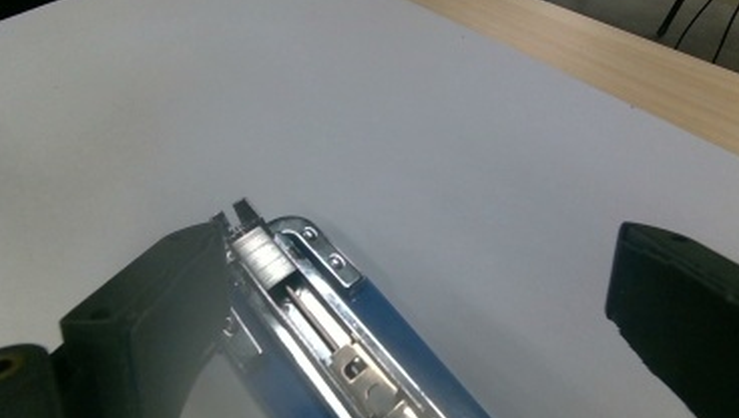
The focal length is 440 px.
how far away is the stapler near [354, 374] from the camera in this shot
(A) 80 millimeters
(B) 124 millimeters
B
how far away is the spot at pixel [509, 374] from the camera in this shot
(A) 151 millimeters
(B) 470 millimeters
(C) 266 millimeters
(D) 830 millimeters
A
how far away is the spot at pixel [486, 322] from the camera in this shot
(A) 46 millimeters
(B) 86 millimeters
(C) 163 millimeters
C
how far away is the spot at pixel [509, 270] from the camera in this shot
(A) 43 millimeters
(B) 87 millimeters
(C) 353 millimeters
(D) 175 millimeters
D
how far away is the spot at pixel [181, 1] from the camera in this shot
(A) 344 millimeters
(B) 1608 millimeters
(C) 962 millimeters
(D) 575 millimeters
A
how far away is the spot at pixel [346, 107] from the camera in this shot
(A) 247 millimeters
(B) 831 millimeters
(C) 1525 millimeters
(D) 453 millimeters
A
